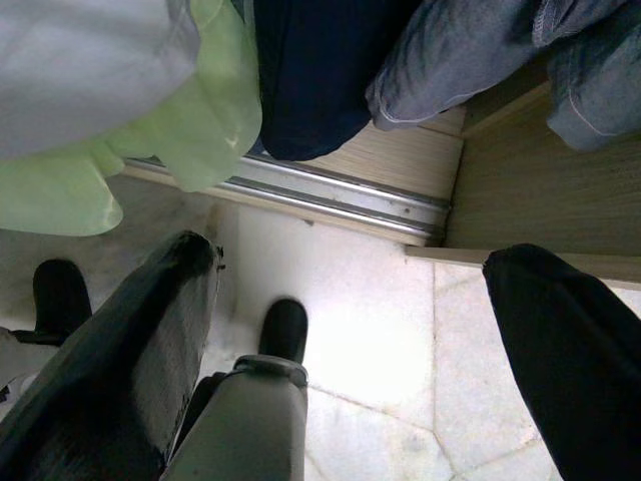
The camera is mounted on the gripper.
Between point (620, 66) and point (199, 14), the one more in the foreground is point (620, 66).
In camera coordinates, point (212, 70) has a depth of 29 cm.
In the comparison between point (120, 241) and point (96, 162), the closer to the camera is point (96, 162).
The depth at point (119, 97) is 22 cm.
Seen from the camera, point (409, 84) lies at a depth of 23 cm.
